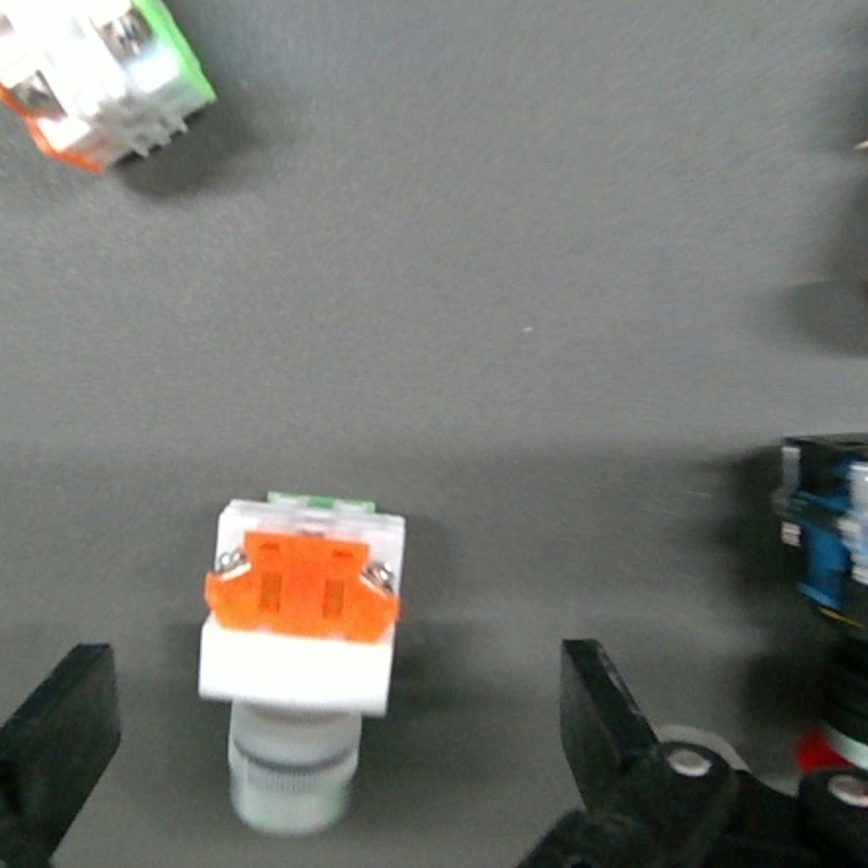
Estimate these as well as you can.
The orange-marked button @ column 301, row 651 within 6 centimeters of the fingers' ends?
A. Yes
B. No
A
